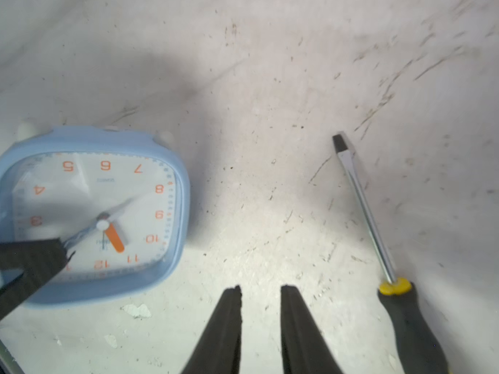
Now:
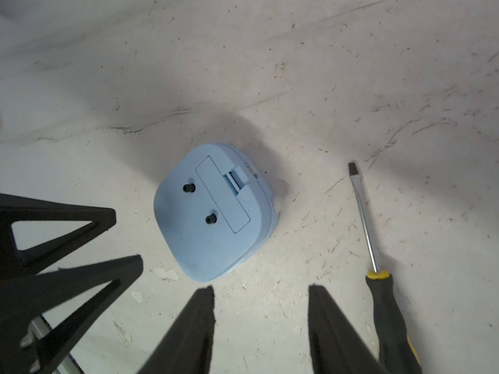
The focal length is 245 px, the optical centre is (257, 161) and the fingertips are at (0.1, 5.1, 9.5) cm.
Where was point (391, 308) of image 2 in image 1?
[420, 335]
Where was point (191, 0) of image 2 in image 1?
out of view
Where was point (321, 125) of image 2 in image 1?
[291, 93]
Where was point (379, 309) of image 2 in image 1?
[404, 336]
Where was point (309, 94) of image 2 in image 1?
[270, 56]
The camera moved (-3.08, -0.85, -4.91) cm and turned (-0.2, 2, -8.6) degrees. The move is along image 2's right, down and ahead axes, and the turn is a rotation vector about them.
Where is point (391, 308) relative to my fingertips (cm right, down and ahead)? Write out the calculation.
Same point in image 1: (420, 335)
Lens distortion: small
Without the rotation = (420, 335) rotated by (0.2, -2, 8.6) degrees = (381, 351)
Parallax in y = 351 - 308 = 43 px
Pixels from centre = 351 - 161 = 190 px
Depth = (focal length × move down - pixels from centre × move ahead) / parallax = (245 × (-0.85) - 190 × (-4.91)) / 43 = (-208.25 - (-932.9)) / 43 = 724.65 / 43 = 16.9 cm
Right of the camera ≈ 9.3 cm
Down from the camera ≈ 9.5 cm
Offset = (right, down, depth) - fingertips = (9.3, 9.5, 16.9) - (0.1, 5.1, 9.5) = (9.2, 4.4, 7.4) cm
Between the fingers? no
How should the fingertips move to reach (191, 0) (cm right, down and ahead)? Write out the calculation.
Same point in image 1: out of view, so can't triangulate
Depth ≈ 25.4 cm
Right of the camera ≈ -6.9 cm
Down from the camera ≈ -15.6 cm
Offset = (right, down, depth) - fingertips = (-6.9, -15.6, 25.4) - (0.1, 5.1, 9.5) = (-7.0, -20.7, 15.9) cm
Between the fingers? no
